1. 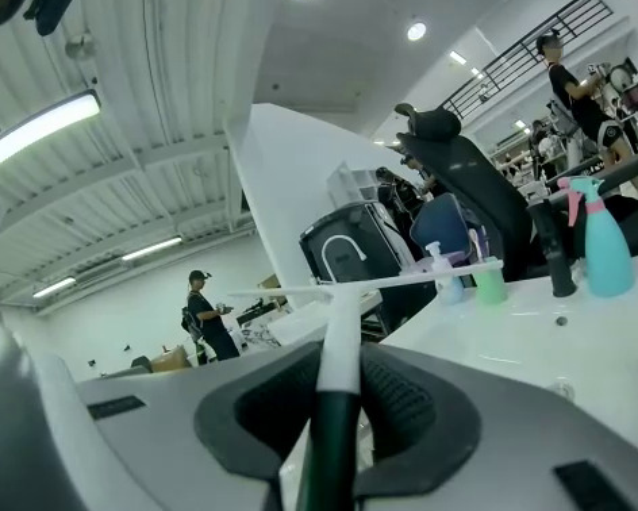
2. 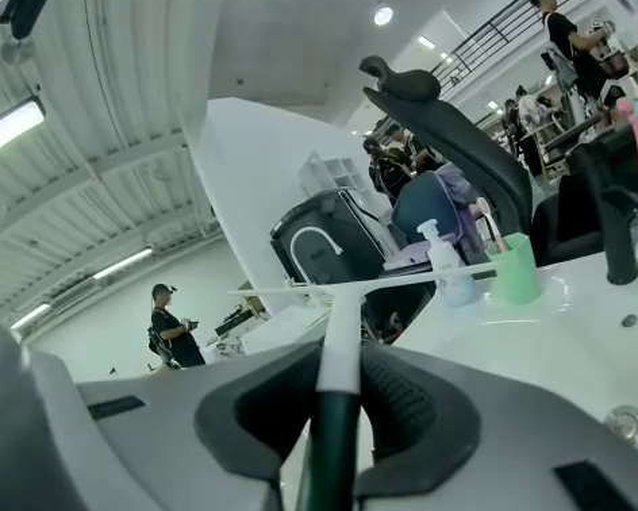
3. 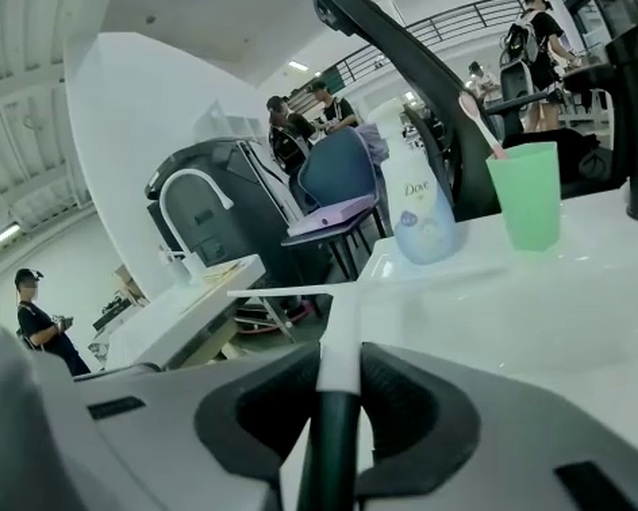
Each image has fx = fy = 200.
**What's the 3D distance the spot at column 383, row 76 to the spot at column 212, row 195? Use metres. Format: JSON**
{"value_m": 5.58}

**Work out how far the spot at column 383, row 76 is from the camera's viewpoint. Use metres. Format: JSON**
{"value_m": 3.91}

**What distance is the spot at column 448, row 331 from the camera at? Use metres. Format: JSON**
{"value_m": 0.13}

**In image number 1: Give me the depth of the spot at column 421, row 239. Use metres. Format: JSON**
{"value_m": 1.29}

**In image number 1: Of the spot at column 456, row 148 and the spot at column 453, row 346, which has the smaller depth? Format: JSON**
{"value": "spot at column 453, row 346"}

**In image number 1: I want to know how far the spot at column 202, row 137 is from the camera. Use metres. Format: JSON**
{"value_m": 1.99}

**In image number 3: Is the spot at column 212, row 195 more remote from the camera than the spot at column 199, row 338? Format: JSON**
{"value": true}

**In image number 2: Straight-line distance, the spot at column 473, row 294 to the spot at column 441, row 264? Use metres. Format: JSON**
{"value_m": 0.08}

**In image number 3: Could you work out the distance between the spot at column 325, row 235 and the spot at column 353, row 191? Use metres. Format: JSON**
{"value_m": 0.36}

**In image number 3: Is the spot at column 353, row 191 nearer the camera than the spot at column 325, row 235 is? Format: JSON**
{"value": false}

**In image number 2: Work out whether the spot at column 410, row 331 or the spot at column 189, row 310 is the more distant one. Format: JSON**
{"value": "spot at column 189, row 310"}

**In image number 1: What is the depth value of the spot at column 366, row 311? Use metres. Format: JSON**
{"value_m": 0.86}

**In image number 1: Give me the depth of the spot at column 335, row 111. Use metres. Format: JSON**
{"value_m": 5.69}

